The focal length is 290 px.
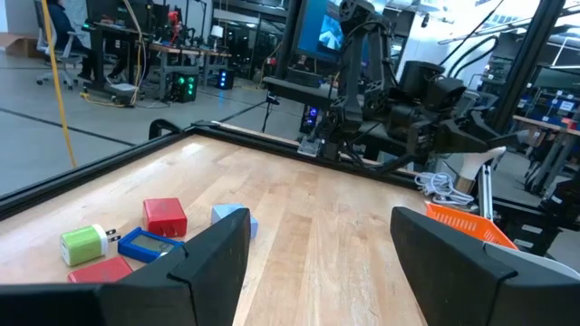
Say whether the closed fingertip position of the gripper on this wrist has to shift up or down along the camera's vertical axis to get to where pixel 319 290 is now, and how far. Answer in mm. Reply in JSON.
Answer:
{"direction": "down", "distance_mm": 125}

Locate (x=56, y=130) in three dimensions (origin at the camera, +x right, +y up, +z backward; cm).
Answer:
(-219.6, 33.1, -270.3)

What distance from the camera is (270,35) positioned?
4761 mm

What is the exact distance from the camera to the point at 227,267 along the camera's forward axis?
80 millimetres

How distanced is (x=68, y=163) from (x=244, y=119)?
197.5cm

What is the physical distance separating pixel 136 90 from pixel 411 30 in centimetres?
368.5

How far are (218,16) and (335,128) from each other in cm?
469.6

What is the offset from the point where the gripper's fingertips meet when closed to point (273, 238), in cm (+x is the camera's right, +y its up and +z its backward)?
(-3.7, -8.4, -30.9)

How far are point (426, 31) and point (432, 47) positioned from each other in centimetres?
22.9

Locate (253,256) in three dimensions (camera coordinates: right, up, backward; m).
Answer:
(-0.050, -0.115, -0.373)

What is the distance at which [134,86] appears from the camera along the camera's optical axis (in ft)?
12.54

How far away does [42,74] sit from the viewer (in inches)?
168.97

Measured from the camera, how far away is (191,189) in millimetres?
499

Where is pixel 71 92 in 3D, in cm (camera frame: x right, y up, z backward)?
(-292.6, 97.4, -384.0)

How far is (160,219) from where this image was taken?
35.9cm

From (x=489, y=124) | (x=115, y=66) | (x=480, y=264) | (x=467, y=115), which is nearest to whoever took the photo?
(x=480, y=264)

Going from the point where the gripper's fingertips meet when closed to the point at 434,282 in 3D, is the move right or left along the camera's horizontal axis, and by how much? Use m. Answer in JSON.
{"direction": "right", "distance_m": 0.029}

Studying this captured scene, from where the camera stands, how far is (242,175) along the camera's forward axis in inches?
23.64

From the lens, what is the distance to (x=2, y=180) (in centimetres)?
180.5

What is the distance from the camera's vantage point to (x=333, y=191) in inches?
24.64

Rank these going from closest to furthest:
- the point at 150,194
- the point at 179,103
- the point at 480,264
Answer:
the point at 480,264, the point at 150,194, the point at 179,103

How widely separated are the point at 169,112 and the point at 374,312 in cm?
403.6

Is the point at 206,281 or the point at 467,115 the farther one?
the point at 467,115

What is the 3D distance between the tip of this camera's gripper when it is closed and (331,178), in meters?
0.59

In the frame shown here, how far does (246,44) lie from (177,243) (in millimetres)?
4951

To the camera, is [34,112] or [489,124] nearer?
[489,124]

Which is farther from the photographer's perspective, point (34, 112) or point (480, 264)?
point (34, 112)
